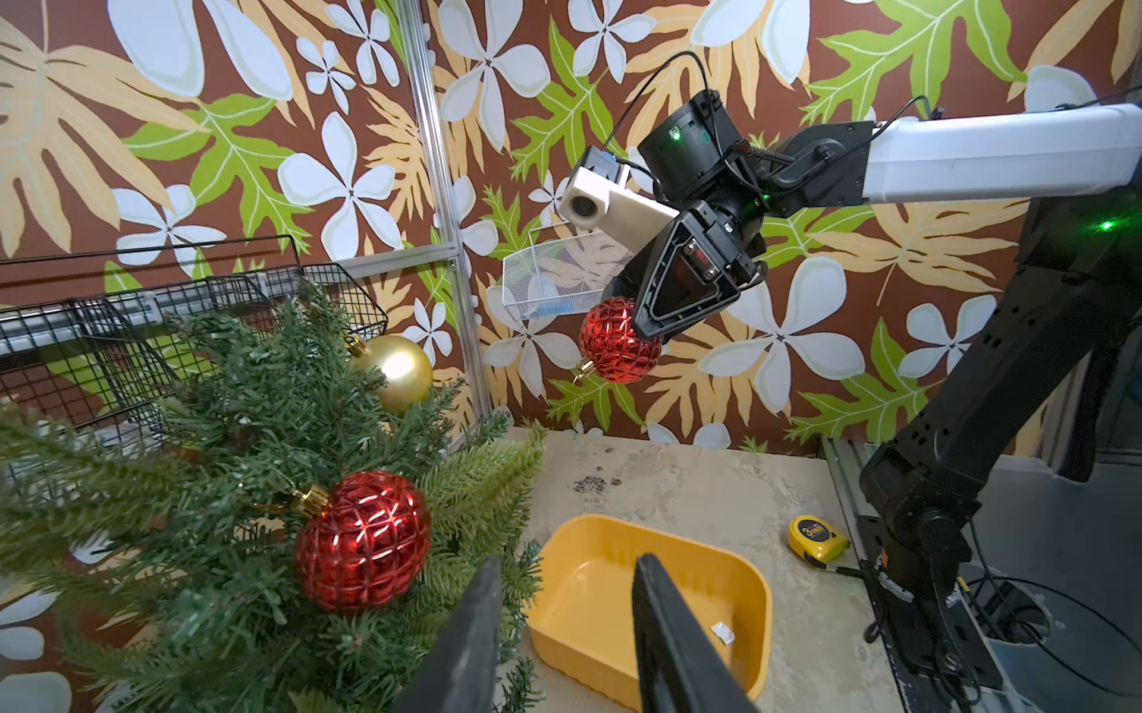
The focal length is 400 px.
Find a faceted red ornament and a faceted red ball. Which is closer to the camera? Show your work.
Faceted red ornament: pixel (363, 545), depth ≈ 16.1 cm
Faceted red ball: pixel (620, 352), depth ≈ 25.0 cm
Depths: 16.1 < 25.0
Closer to the camera: faceted red ornament
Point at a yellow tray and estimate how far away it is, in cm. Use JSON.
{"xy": [580, 620], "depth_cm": 45.7}
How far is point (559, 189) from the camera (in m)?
0.769
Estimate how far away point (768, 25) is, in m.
0.570
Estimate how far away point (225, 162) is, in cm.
50.4
